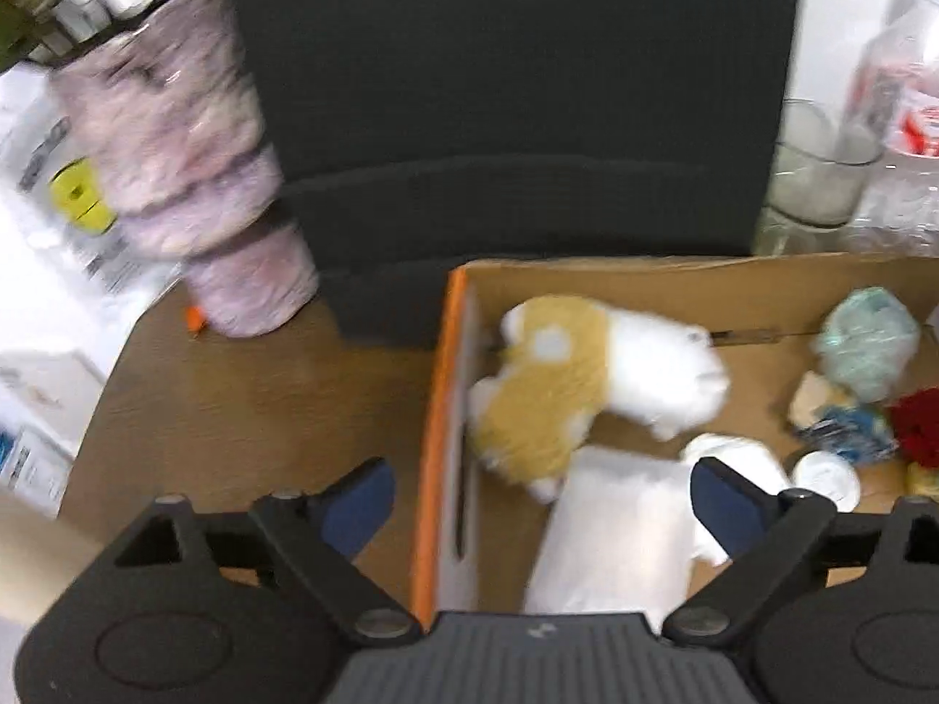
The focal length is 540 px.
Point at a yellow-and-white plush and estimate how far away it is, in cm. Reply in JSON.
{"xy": [584, 383], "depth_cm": 26.2}
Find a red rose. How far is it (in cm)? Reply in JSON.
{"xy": [935, 430], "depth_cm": 24.4}
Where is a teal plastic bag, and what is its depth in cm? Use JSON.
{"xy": [866, 343], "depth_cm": 26.8}
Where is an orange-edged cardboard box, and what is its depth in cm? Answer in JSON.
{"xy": [437, 397], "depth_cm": 23.3}
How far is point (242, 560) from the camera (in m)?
0.08
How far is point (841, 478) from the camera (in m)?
0.25
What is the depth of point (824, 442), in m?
0.26
